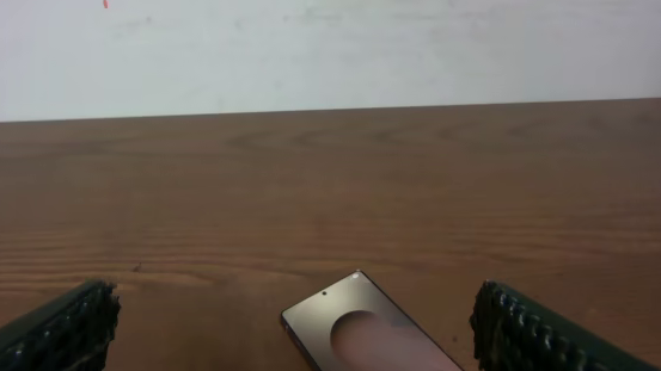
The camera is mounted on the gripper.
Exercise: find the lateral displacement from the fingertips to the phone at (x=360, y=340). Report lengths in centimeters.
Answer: 4.2 right
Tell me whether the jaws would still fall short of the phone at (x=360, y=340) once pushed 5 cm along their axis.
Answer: yes
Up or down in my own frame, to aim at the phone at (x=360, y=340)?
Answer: down
